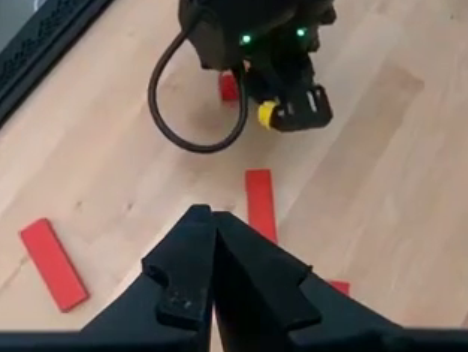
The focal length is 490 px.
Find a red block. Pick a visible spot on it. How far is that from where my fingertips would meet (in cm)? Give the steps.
Where the fingertips would meet: at (213, 240), depth ≈ 11.0 cm
Red block: at (47, 252), depth ≈ 48.0 cm
Ahead = object depth − fingertip depth = 48.0 − 11.0 = 37.0 cm
Right of the fingertips ≈ -13.0 cm
Down from the fingertips ≈ 7.7 cm
Distance = √(ahead² + right² + down²) = √(37.0² + (-13.0)² + 7.7²) = 40.0 cm
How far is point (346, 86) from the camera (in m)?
0.54
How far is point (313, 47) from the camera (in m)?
0.43
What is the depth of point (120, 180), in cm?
50.6
